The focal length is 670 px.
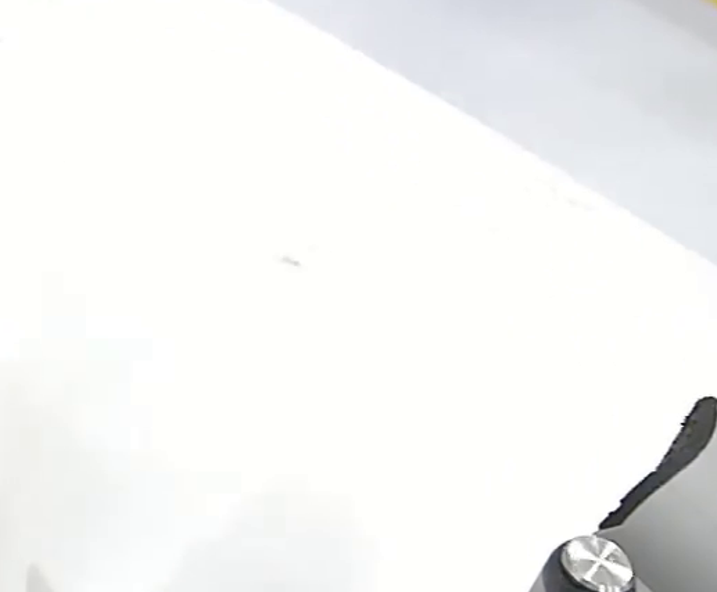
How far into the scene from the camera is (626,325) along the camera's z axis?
298 mm

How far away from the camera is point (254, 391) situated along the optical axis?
0.226 metres

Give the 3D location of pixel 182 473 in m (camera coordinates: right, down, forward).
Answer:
(-0.059, 0.057, 0.201)

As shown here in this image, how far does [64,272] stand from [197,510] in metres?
0.102

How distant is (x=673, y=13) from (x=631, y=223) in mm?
2097

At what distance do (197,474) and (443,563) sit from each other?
0.274 feet

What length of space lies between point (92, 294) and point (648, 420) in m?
0.219

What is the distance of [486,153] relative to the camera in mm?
343

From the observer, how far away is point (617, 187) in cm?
153.4

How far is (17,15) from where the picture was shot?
313 millimetres

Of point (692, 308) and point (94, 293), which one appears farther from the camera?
point (692, 308)

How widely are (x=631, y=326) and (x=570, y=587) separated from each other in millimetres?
236

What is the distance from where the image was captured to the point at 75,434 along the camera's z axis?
7.78 inches

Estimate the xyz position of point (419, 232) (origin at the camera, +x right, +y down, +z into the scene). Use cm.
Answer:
(2.1, -2.6, 29.7)

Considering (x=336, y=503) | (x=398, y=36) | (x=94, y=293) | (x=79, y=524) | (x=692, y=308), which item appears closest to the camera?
(x=79, y=524)

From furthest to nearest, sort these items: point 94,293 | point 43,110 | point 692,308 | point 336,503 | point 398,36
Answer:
point 398,36
point 692,308
point 43,110
point 94,293
point 336,503

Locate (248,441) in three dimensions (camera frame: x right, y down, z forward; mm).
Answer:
(-40, 49, 214)

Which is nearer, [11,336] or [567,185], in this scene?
[11,336]

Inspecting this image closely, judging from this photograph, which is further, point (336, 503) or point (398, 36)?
point (398, 36)

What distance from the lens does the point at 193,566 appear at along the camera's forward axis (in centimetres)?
18.5

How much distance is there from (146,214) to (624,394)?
204 millimetres

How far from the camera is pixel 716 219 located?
1574 millimetres

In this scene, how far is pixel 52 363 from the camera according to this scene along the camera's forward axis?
0.210 metres
